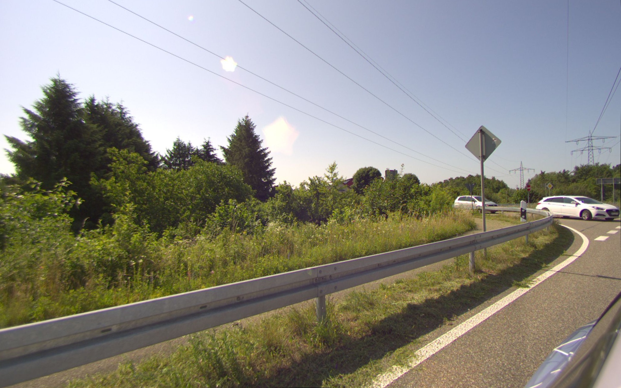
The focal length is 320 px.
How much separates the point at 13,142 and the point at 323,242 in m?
27.1

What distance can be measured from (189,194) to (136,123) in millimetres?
24861

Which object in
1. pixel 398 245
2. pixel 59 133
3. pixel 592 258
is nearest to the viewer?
pixel 592 258

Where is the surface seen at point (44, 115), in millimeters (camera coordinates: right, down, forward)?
(-20624, -5637, 25323)

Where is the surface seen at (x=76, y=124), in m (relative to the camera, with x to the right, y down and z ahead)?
(-18.11, -4.99, 25.34)

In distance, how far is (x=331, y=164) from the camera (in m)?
22.4

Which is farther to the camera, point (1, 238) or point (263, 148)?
point (263, 148)

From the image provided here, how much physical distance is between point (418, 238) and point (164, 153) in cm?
5823

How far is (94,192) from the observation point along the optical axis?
2434 cm

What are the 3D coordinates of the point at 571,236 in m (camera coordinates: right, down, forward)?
(8.85, 1.49, 10.74)

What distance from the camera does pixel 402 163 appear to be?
19213 millimetres

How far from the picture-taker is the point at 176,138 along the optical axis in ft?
203

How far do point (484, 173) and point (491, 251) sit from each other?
2.35m

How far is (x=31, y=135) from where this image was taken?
23807 millimetres

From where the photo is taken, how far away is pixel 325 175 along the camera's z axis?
23.8m

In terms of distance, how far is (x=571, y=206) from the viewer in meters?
20.4

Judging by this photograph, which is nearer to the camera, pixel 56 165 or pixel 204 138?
pixel 56 165

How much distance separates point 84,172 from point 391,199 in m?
24.0

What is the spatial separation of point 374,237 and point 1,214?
918 cm

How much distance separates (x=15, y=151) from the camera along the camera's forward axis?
872 inches

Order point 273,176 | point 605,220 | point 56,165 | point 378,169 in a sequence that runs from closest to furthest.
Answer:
1. point 605,220
2. point 56,165
3. point 273,176
4. point 378,169

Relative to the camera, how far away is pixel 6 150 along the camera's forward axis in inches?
926

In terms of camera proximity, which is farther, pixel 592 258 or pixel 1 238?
pixel 592 258
